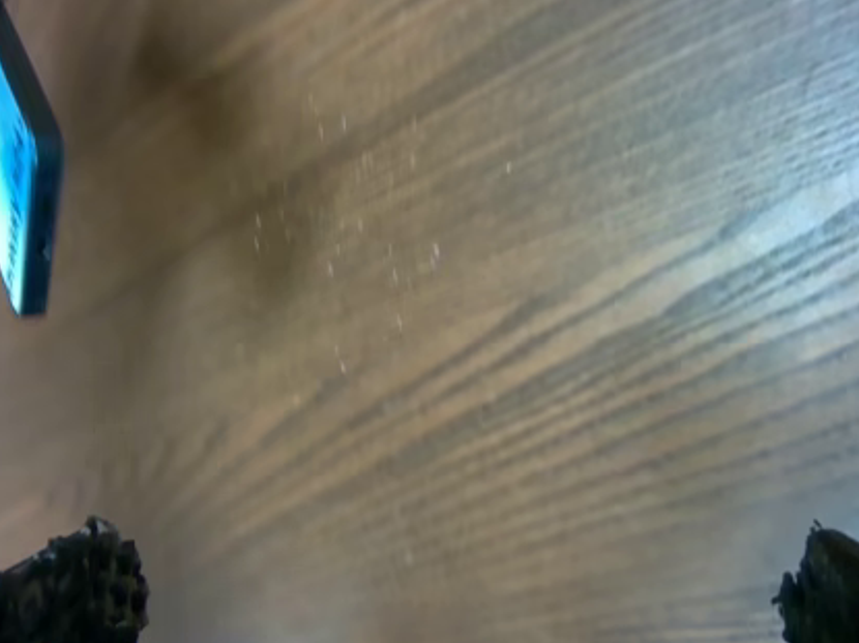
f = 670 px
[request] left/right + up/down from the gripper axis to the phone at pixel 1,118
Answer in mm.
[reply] 140 left; 43 up
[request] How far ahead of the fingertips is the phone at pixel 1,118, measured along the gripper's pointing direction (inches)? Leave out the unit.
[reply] 5.0
